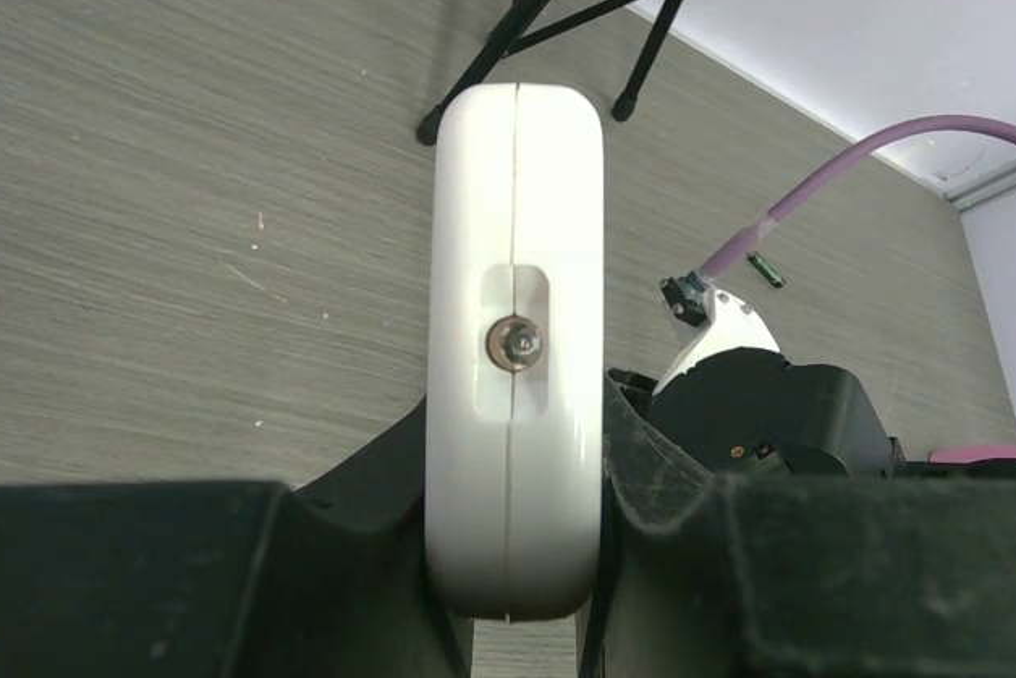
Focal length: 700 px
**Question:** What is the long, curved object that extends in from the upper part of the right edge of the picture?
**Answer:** A purple cable

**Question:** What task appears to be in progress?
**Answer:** A gripper is grasping and holding a smooth white object above the surface.

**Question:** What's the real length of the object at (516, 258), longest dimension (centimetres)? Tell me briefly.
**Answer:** Approximately 5.8 centimeters.

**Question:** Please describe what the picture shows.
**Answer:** A dark gripper holds a glossy white rounded object with a metal fitting in a recess, above a grey wood-grain surface with thin black legs, a purple cable and black equipment nearby.

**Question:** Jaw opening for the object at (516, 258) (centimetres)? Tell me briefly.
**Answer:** Just about 1.9 centimeters.

